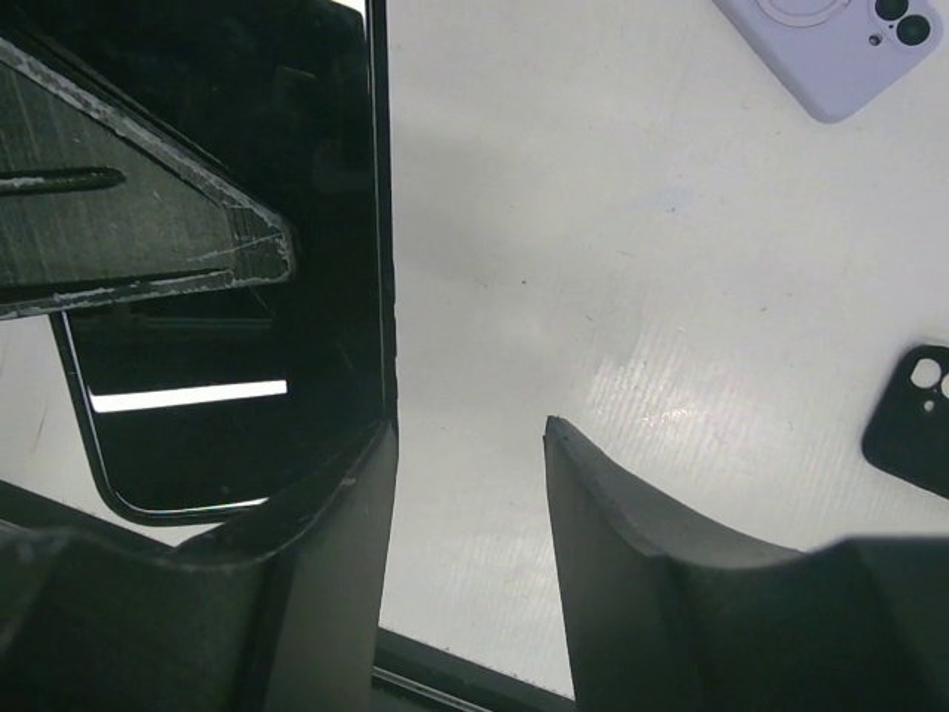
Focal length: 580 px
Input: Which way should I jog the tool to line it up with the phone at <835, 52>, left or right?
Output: right
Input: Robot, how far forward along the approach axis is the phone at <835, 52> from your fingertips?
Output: 25.0 centimeters
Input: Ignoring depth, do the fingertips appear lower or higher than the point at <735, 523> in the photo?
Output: higher
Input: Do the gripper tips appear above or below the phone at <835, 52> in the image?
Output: below
